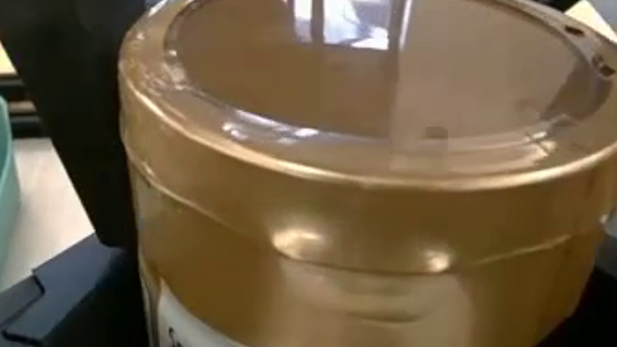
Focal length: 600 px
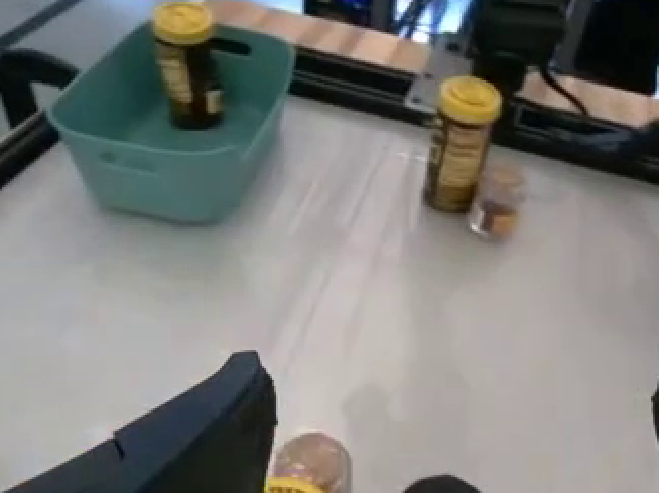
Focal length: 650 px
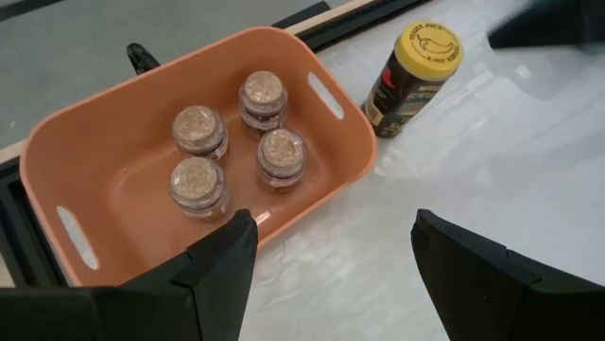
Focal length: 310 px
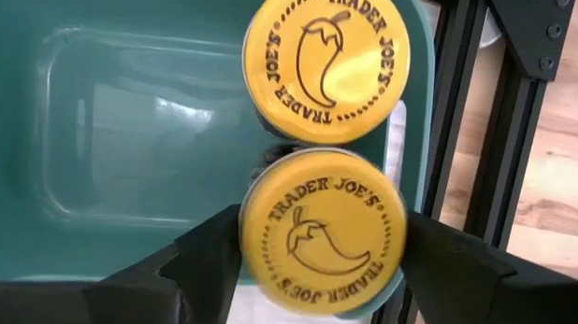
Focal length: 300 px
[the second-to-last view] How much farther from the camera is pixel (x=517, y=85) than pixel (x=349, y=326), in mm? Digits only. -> 118
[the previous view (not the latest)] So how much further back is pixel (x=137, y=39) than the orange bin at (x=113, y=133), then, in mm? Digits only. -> 1081
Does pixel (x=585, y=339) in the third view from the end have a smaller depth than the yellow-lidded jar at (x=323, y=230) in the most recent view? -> Nope
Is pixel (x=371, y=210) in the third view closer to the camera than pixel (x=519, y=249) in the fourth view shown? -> Nope
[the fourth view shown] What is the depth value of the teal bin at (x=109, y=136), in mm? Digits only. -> 179
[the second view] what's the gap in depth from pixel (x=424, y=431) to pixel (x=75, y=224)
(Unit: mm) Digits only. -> 129
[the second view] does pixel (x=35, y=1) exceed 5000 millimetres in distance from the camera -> Nope
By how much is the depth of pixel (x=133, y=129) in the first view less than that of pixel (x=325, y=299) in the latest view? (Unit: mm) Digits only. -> 26
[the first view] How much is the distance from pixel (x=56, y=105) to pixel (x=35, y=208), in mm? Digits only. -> 407
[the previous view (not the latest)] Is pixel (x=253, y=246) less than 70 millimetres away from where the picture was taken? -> Nope
